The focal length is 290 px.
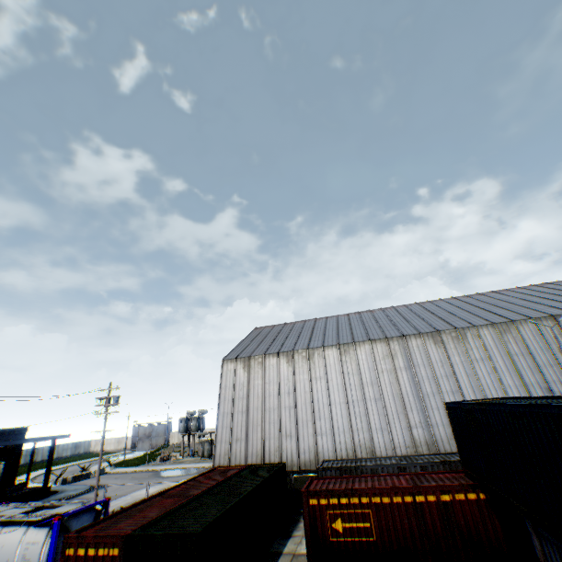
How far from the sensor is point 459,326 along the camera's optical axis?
83.5 ft

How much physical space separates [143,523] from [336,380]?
17.7 m

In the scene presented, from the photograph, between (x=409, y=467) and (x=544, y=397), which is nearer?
(x=544, y=397)

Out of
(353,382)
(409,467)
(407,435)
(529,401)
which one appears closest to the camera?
(529,401)

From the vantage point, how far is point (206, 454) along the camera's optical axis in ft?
155

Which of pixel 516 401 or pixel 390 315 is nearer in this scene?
pixel 516 401

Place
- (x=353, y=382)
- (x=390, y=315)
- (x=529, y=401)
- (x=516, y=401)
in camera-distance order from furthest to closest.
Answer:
(x=390, y=315)
(x=353, y=382)
(x=516, y=401)
(x=529, y=401)

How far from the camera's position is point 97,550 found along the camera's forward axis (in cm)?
1002

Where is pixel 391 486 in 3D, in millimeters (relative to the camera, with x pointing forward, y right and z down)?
(12400, 4705, 8811)

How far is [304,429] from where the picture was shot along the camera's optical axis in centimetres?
2388

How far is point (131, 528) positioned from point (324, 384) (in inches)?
686

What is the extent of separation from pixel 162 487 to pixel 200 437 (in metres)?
20.2

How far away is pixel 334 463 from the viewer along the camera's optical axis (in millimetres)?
18882

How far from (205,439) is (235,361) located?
89.8ft

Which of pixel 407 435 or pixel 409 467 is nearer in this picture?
pixel 409 467

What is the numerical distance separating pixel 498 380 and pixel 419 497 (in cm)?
1484

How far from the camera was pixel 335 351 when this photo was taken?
88.3 feet

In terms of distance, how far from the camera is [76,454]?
72863 mm

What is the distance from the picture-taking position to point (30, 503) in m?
15.6

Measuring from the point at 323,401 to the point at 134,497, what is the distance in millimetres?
20370

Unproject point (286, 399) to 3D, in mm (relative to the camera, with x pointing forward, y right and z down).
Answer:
(25609, 508, 10559)

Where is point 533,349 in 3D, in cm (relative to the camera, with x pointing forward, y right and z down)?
(2281, 1965, 554)

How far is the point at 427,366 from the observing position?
79.2ft
